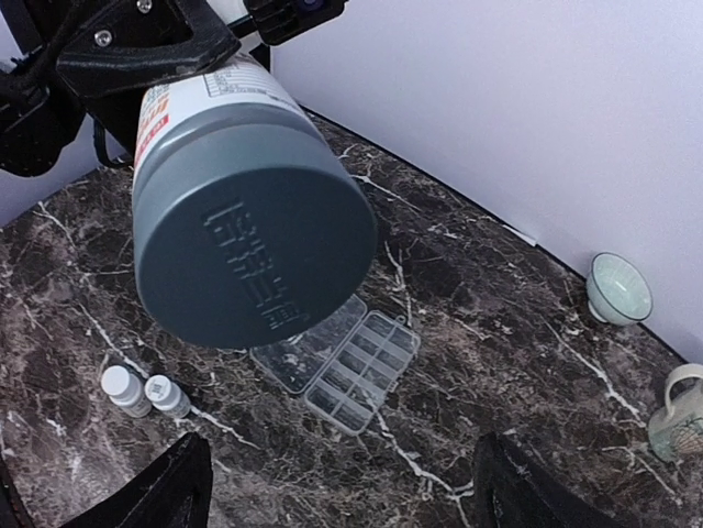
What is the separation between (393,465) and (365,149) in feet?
1.64

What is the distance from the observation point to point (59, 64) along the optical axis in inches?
3.96

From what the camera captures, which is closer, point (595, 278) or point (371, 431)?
point (371, 431)

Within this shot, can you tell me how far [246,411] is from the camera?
336mm

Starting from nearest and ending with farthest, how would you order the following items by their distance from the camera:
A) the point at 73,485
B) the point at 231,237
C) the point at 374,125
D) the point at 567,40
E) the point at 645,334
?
the point at 231,237 → the point at 73,485 → the point at 567,40 → the point at 645,334 → the point at 374,125

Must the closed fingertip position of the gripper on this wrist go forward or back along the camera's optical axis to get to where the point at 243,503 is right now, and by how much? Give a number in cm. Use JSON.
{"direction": "forward", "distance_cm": 18.6}

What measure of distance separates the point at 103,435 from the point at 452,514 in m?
0.34

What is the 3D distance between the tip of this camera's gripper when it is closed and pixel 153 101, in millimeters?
114

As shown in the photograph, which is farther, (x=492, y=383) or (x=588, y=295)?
(x=588, y=295)

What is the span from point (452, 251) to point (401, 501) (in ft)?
1.06

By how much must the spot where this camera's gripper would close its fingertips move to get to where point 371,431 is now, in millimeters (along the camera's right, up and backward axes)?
(29, -107, -242)

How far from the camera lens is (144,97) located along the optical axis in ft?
0.35

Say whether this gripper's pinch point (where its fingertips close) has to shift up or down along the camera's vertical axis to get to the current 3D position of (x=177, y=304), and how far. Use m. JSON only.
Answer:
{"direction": "up", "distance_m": 0.044}

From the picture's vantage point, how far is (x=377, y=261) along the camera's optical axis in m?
0.47

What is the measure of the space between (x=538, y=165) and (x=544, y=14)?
21.6 cm

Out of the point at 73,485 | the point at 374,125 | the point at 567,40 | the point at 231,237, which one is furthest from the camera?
the point at 374,125

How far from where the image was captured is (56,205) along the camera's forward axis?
48.5cm

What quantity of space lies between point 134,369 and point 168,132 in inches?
14.02

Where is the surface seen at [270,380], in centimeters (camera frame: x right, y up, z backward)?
(-7.0, -11.5, -36.1)

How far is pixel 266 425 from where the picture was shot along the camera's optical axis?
1.083 ft

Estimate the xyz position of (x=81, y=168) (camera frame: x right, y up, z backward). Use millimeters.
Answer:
(-469, 174, -556)

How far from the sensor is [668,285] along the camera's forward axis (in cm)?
40.9

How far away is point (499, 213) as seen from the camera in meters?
0.58

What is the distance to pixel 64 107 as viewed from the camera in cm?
18.4

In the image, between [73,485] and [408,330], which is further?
[408,330]

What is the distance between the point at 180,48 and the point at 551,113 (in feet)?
1.61

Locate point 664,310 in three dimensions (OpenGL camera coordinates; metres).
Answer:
(0.496, -0.070, -0.429)
